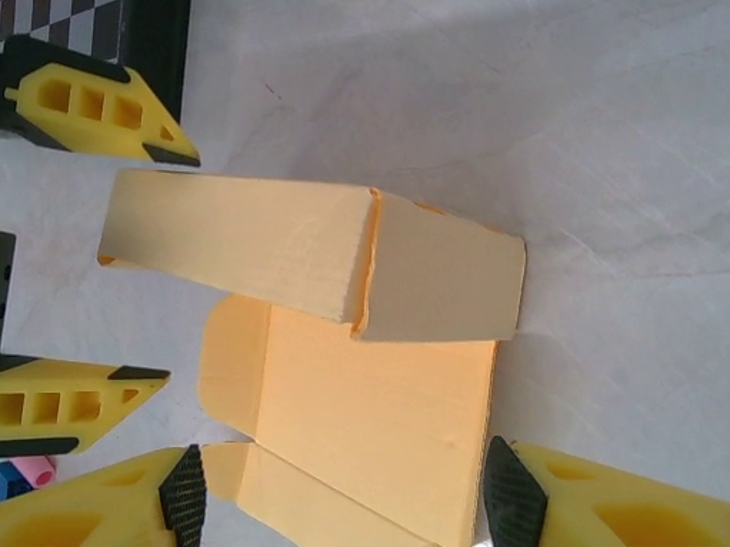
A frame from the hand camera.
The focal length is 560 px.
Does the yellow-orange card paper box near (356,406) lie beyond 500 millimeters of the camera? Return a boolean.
False
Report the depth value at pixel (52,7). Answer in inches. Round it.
17 inches.
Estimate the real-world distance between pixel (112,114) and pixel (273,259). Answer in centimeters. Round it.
8 centimeters.
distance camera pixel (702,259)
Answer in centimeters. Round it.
19 centimeters.
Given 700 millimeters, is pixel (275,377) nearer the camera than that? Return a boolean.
True
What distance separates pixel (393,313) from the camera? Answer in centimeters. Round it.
16 centimeters.
